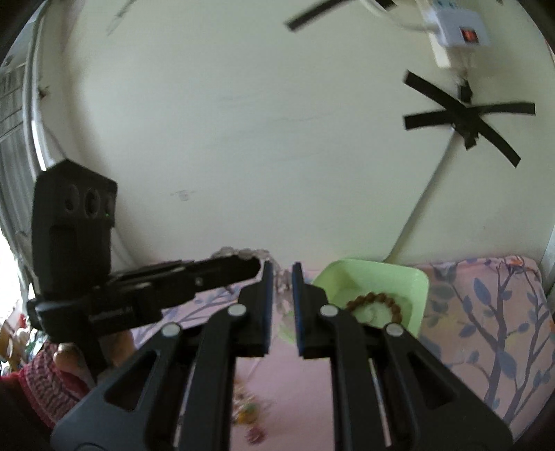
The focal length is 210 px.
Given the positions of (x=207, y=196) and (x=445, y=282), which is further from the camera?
(x=207, y=196)

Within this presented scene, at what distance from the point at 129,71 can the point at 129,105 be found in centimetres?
8.6

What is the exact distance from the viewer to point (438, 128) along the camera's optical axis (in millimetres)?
189

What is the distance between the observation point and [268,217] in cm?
37.3

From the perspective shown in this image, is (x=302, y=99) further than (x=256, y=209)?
No

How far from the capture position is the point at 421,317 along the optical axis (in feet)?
0.634

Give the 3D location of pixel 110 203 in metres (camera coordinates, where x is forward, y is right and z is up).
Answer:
(0.140, -0.145, 0.014)

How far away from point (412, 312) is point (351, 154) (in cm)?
23.7

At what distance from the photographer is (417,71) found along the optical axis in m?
0.164

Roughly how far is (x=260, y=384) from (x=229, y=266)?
0.747 feet

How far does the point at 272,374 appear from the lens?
0.796ft

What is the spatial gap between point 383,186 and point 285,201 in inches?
6.05

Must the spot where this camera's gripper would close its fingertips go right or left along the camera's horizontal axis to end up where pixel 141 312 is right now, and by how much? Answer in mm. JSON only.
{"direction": "left", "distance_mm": 68}

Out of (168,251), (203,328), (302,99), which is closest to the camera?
(203,328)

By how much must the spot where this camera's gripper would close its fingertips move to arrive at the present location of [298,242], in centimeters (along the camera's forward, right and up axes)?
(25.0, 3.1, -0.4)

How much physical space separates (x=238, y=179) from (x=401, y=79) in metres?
0.291

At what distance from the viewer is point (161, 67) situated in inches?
10.91

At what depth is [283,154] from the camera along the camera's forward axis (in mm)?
298

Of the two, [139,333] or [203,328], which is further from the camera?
[139,333]

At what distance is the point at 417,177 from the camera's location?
9.23 inches

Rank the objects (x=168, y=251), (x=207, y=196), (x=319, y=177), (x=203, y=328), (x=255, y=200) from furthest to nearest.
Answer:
(x=168, y=251) → (x=207, y=196) → (x=255, y=200) → (x=319, y=177) → (x=203, y=328)

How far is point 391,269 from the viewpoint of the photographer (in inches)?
11.50

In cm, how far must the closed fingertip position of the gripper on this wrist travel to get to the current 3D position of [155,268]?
10.1

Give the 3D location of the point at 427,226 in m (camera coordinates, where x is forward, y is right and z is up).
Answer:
(0.261, 0.217, -0.009)

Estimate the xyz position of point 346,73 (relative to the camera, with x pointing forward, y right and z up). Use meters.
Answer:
(0.203, 0.079, 0.175)

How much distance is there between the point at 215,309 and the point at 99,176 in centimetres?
35.8

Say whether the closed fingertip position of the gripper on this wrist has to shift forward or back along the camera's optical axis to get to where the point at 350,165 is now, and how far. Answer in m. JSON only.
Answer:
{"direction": "forward", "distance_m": 0.138}
